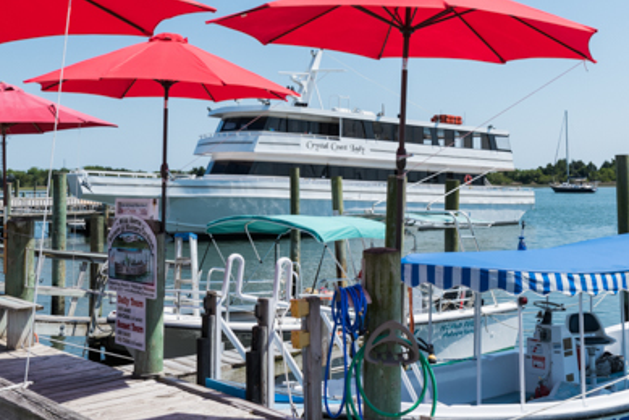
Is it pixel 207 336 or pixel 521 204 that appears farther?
pixel 521 204

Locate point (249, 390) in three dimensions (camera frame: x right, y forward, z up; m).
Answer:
(-0.59, 7.51, -1.64)

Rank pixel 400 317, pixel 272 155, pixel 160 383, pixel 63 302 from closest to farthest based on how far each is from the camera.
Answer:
pixel 400 317, pixel 160 383, pixel 63 302, pixel 272 155

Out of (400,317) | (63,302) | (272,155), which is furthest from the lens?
(272,155)

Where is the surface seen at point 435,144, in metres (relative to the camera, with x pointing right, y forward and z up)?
(5.80, 39.46, 3.16)

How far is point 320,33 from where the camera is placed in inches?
283

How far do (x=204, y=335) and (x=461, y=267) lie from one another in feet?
8.00

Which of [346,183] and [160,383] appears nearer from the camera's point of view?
[160,383]

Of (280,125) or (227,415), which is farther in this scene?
(280,125)

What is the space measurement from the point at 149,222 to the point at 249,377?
183cm

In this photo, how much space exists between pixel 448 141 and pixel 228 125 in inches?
488

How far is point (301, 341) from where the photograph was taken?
5.55m

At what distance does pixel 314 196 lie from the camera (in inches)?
1363

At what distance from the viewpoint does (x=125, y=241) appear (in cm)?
676

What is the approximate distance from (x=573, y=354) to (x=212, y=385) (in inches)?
158

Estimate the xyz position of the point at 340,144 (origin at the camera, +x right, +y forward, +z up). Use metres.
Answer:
(1.09, 34.98, 2.81)

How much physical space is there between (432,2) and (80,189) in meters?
27.3

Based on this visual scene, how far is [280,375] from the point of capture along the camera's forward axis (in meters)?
11.1

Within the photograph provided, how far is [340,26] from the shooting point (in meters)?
7.18

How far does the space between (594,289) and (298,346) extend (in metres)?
2.81

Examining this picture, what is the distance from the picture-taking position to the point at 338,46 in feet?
24.9

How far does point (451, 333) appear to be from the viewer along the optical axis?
1309cm

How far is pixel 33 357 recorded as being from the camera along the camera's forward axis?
7.33m
